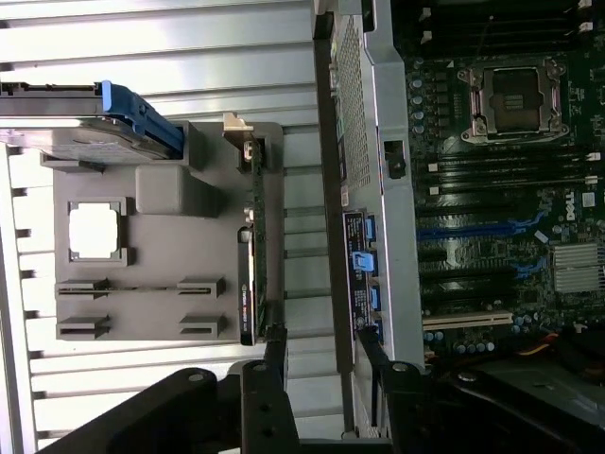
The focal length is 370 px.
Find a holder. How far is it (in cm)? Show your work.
Pixel: (161, 189)
Endpoints: (178, 214), (181, 165)
Size in pixels = √((181 − 178)² + (214 − 165)²) = 49 px
Real size ≈ 2.9 cm
Depth = focal length × real size ÷ size in pixels = 370 × 2.9 ÷ 49 = 21.9 cm
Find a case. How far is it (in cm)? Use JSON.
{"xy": [378, 189], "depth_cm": 19.8}
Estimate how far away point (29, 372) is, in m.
0.364
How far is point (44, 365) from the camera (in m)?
0.365
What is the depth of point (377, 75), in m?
0.191
